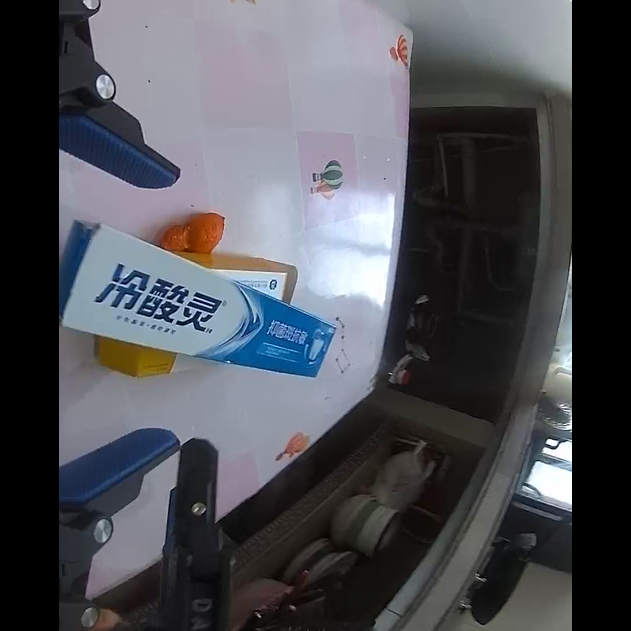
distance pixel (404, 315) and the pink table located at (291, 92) 94.8 cm
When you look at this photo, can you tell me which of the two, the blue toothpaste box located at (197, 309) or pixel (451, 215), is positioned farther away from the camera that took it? pixel (451, 215)
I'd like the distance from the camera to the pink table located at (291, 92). 25.4 cm
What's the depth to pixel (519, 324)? 106.4 cm
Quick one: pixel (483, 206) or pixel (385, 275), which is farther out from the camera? pixel (483, 206)
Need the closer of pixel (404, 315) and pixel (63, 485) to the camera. pixel (63, 485)
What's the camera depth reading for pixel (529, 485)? 91.7 cm
